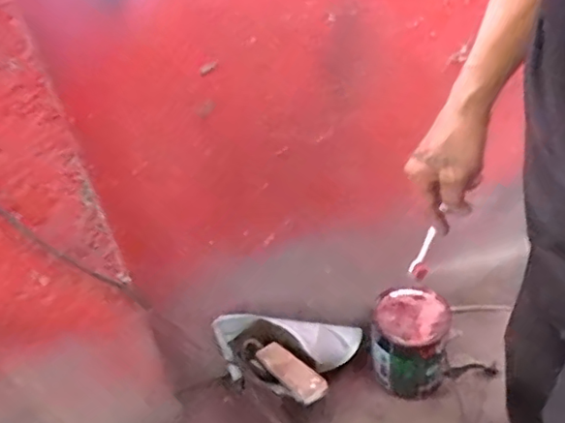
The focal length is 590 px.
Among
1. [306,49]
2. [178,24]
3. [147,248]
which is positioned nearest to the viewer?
[178,24]

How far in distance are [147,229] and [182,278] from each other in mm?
135

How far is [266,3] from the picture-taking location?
0.783m

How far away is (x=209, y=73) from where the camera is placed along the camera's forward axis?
826 millimetres

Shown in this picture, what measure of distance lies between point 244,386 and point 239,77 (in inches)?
29.57

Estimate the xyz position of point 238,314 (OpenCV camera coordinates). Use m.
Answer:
(-0.086, 0.202, 1.154)

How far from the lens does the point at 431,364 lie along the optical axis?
4.107ft

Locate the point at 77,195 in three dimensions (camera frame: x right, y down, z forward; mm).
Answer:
(-291, -23, 829)

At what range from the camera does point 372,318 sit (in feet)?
4.103

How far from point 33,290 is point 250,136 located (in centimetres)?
40.7

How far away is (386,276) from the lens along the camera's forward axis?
1.243 metres

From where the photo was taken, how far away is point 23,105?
70.1cm

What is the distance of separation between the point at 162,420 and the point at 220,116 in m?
0.735

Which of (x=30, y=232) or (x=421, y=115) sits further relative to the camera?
(x=421, y=115)

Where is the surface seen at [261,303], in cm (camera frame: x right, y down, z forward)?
(-4.3, 18.4, 117.2)

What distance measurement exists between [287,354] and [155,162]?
42.5 cm

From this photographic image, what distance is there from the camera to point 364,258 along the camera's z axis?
120.7 centimetres

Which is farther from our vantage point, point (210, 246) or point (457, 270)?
point (457, 270)

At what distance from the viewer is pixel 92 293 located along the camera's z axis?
37.00 inches

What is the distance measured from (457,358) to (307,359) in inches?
13.07

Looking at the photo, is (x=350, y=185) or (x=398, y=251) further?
(x=398, y=251)

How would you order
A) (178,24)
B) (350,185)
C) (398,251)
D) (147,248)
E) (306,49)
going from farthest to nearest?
(398,251)
(350,185)
(147,248)
(306,49)
(178,24)

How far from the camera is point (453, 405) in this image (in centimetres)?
122.6
